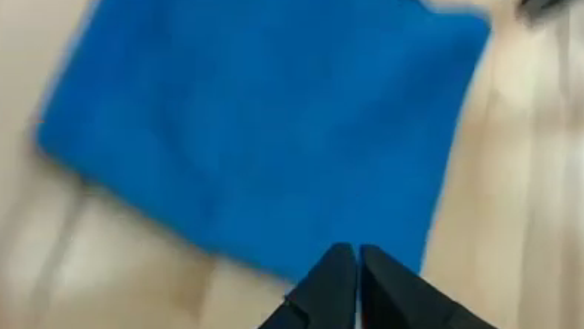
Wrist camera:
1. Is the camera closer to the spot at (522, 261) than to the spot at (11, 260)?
no
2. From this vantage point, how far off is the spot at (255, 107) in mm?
173
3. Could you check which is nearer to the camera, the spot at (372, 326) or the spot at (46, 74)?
spot at (372, 326)
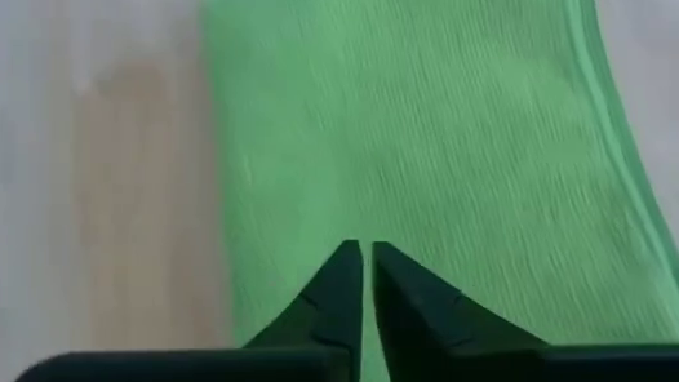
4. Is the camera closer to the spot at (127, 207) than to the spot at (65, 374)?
no
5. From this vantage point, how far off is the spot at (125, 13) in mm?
197
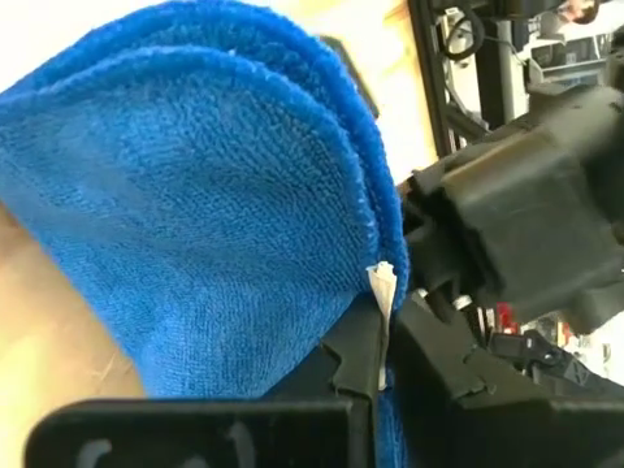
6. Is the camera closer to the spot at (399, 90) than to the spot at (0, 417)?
no
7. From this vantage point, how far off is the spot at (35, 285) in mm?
139
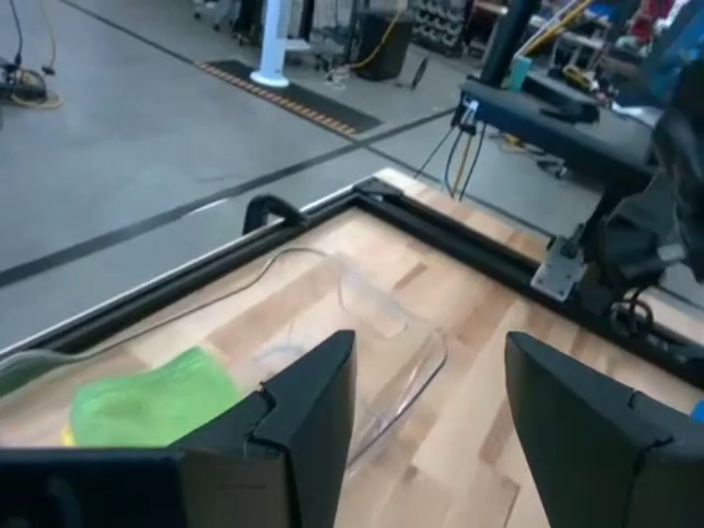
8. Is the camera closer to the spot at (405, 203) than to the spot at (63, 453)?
no
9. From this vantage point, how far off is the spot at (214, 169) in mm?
2537
